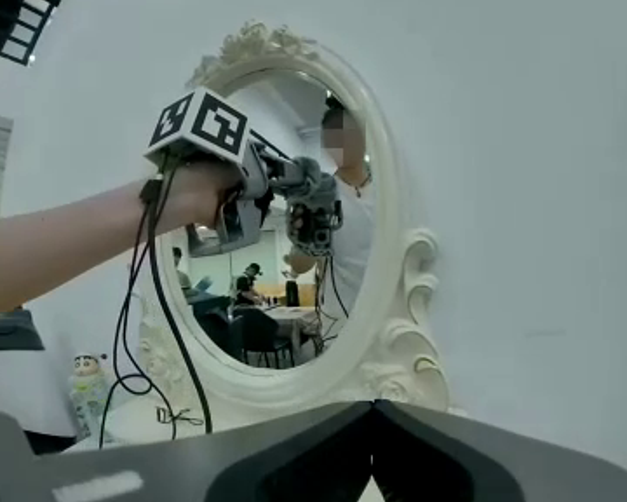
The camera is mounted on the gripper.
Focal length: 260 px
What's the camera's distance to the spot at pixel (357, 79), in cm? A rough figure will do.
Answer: 37 centimetres
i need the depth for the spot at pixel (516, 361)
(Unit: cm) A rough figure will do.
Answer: 29 centimetres
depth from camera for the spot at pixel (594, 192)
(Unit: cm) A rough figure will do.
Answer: 25 centimetres
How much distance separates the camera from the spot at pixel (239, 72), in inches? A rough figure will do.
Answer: 19 inches
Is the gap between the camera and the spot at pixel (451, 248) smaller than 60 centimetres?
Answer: yes
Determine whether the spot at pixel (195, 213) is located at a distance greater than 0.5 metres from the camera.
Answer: no
